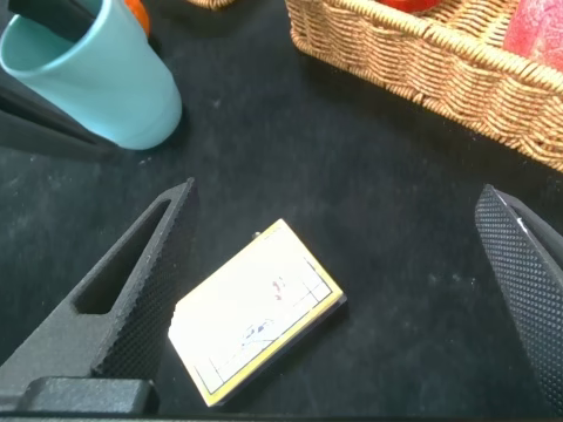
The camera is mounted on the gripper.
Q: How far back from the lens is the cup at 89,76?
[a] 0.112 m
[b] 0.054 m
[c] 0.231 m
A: [c]
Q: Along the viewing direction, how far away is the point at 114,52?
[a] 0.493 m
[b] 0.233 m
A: [b]
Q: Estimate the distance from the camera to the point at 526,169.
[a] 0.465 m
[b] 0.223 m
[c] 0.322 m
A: [b]
